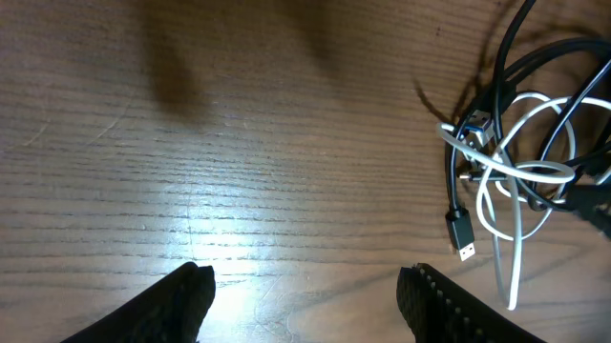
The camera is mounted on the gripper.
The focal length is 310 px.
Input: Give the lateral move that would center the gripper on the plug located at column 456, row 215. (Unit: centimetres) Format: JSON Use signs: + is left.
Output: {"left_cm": -10}
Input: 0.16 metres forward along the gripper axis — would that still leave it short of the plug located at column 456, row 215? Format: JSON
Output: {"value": false}
